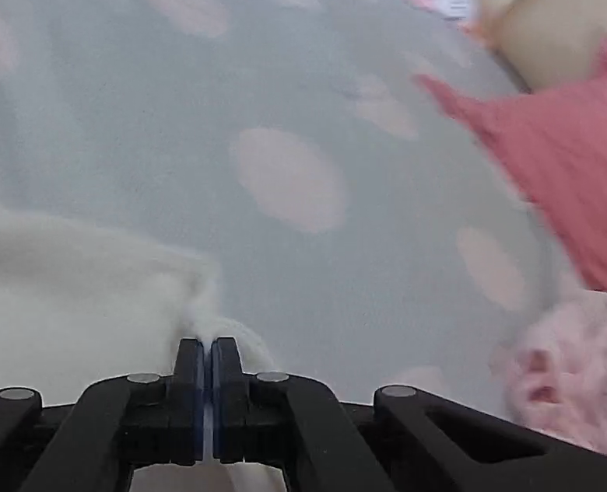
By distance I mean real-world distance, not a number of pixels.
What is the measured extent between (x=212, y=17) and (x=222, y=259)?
0.660ft

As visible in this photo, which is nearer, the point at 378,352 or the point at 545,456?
the point at 545,456

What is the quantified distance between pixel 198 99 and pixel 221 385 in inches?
8.12

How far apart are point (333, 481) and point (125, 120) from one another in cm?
20.8

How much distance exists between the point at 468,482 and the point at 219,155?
22.1 centimetres

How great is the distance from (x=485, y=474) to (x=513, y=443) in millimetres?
14

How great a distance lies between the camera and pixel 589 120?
61.3 cm

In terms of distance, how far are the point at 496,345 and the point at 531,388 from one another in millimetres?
38

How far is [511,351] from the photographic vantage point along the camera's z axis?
1.104 feet

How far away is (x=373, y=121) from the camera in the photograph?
41.3 centimetres

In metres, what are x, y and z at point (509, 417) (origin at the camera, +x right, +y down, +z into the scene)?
(0.114, 0.093, 0.295)

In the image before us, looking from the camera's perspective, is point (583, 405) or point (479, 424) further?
point (583, 405)

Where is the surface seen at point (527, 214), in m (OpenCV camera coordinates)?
(0.209, -0.027, 0.515)

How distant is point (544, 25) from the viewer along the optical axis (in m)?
0.876

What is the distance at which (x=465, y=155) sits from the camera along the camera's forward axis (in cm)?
49.7

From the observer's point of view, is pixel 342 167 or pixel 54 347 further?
pixel 342 167

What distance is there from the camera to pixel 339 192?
31.9 cm

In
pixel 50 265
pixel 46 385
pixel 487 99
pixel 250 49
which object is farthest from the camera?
pixel 487 99

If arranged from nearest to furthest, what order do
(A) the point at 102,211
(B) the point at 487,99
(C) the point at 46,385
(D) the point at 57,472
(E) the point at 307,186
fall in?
(D) the point at 57,472, (C) the point at 46,385, (A) the point at 102,211, (E) the point at 307,186, (B) the point at 487,99

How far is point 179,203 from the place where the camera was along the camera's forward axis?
23.4 centimetres

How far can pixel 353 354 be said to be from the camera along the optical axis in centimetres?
24.5

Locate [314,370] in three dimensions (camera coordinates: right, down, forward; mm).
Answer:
(5, 48, 225)

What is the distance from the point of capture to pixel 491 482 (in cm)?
6.9
